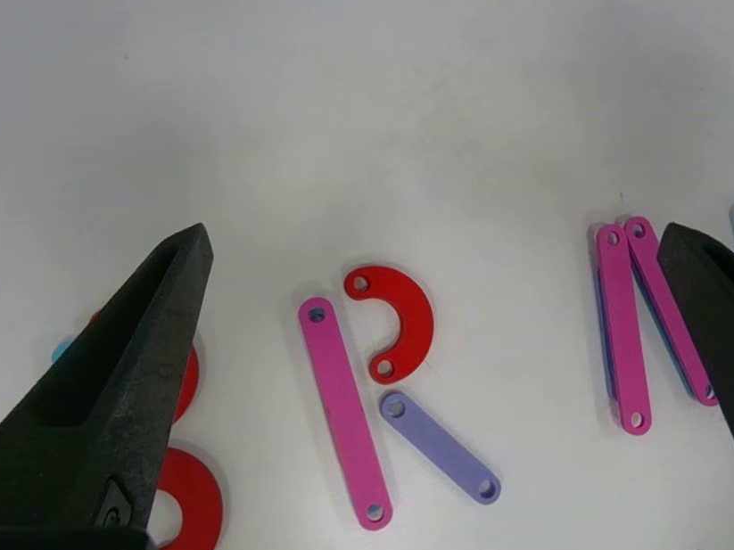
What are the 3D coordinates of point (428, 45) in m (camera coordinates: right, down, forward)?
(0.040, -0.146, 0.362)

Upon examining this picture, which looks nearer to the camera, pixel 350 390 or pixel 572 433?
pixel 350 390

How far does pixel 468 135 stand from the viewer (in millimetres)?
359

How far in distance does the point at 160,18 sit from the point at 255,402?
0.229 m

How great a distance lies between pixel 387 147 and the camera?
350 millimetres

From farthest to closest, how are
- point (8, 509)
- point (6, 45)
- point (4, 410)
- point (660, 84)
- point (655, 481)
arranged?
point (660, 84), point (655, 481), point (6, 45), point (4, 410), point (8, 509)

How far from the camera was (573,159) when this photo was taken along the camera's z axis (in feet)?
1.206

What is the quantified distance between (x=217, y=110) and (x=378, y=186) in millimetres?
104

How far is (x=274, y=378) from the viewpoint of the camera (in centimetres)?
32.4

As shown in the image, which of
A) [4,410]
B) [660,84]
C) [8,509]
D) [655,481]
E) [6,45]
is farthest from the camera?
[660,84]

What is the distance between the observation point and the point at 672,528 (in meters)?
0.348

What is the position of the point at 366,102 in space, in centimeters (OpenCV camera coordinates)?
(0.0, -10.5, 35.1)

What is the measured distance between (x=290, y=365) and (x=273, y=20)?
208 millimetres

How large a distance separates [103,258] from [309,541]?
0.626ft

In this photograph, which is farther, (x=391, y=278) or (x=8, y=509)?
(x=391, y=278)

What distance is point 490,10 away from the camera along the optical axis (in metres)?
0.372

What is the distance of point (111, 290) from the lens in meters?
0.317

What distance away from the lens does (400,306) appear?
0.336 metres

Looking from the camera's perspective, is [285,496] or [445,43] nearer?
[285,496]

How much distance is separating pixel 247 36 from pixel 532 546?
0.347 meters

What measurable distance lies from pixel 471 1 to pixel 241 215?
206 mm

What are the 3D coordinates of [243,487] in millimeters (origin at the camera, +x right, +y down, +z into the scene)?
(-66, 115, 315)

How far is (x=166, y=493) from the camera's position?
0.309 meters
